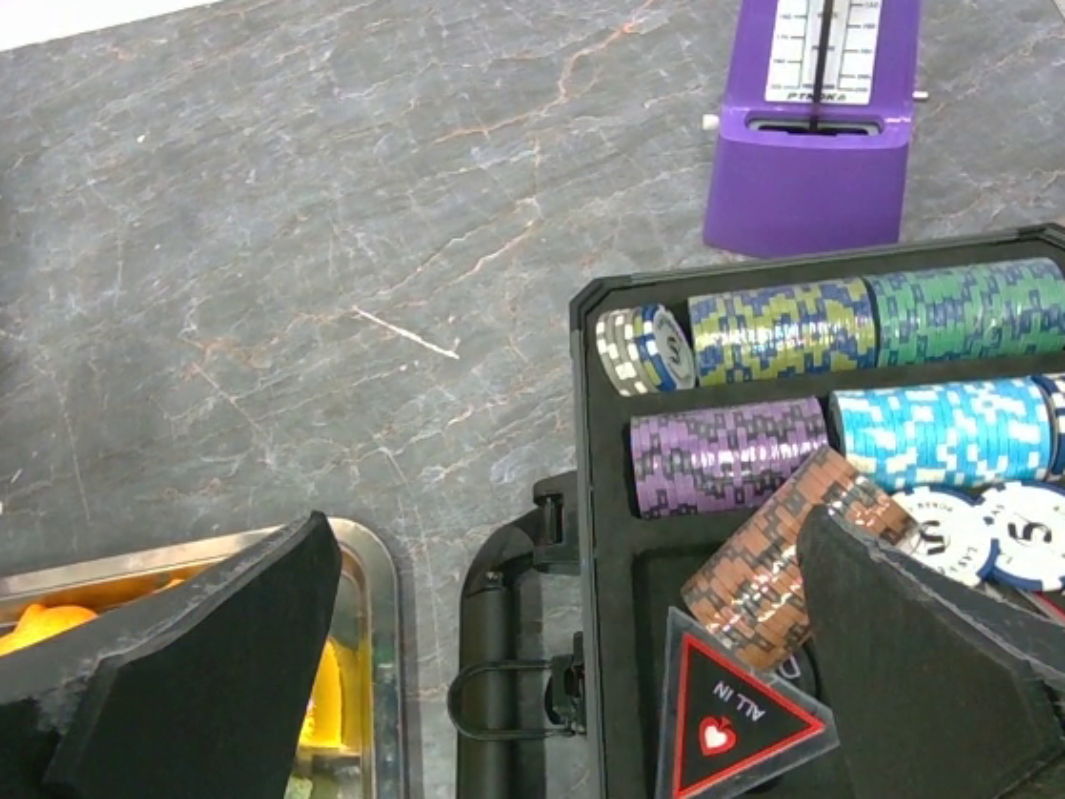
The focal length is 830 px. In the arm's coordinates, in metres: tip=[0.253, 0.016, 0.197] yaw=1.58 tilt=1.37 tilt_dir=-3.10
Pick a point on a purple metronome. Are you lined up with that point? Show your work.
Purple metronome: at (818, 111)
Going straight down, the gripper lands at: (637, 681)
Gap right in the image ~ 0.086 m
Gap up in the image ~ 0.228 m
Image right, in the arm's axes = (cos(yaw), sin(yaw)) = (cos(1.58), sin(1.58)) = (-0.009, 1.000)
Image up, in the arm's axes = (-sin(yaw), cos(yaw)) = (-1.000, -0.009)
Move = gap right * image right + gap up * image up = 0.086 * (-0.009, 1.000) + 0.228 * (-1.000, -0.009) = (-0.229, 0.084) m
Target = tip + move = (0.253, 0.016) + (-0.229, 0.084) = (0.024, 0.100) m
Distance to move = sqrt((-0.229)**2 + 0.084**2) = 0.244 m
Lined up (within 0.02 m)? 0.244 >= 0.02, so no
